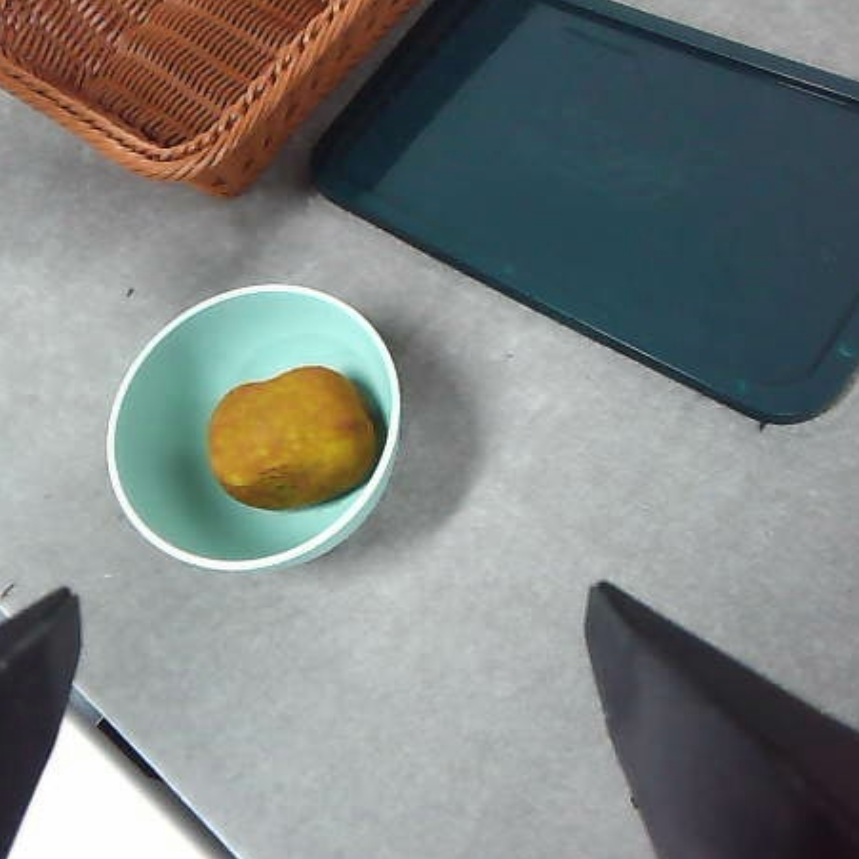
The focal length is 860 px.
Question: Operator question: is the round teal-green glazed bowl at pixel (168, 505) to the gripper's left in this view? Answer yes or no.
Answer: Yes.

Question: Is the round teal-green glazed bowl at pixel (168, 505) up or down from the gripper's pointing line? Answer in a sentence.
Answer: To aim directly at the round teal-green glazed bowl at pixel (168, 505), the end effector must shift, in its own frame, down.

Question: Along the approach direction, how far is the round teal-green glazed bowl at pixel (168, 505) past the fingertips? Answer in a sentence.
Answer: The fingertips would come level with the round teal-green glazed bowl at pixel (168, 505) after a forward move of 21.3 centimetres.

